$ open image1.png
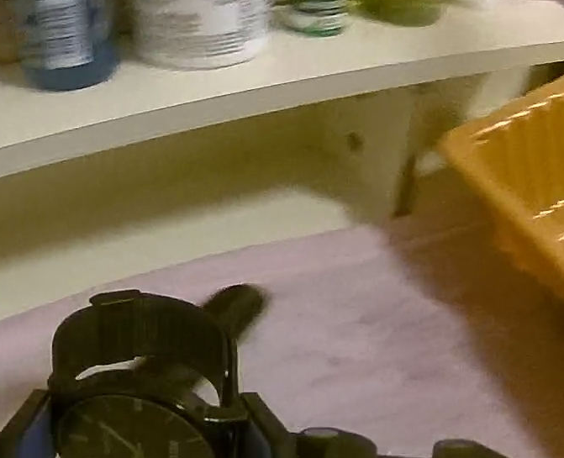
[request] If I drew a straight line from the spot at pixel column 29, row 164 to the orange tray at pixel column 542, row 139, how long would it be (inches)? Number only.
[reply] 10.2
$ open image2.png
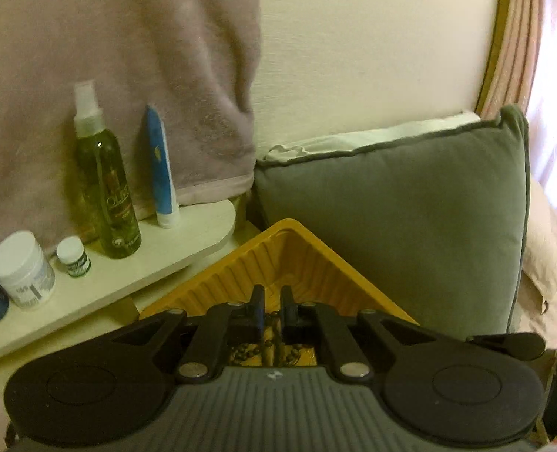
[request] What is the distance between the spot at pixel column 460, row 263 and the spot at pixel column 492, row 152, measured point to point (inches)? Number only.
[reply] 4.9
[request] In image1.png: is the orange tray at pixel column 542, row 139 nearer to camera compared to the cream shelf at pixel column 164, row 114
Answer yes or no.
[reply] no
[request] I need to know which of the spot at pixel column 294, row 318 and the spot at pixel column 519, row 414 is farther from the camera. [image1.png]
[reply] spot at pixel column 294, row 318
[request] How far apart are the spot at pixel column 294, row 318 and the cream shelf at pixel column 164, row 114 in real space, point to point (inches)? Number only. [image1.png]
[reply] 4.1
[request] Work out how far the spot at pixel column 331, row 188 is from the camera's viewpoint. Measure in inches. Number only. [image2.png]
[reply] 12.3
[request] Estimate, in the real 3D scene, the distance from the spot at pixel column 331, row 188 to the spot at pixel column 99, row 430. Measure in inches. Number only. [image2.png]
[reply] 12.0
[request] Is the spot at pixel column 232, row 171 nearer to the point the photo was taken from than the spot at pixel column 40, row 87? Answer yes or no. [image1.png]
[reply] no
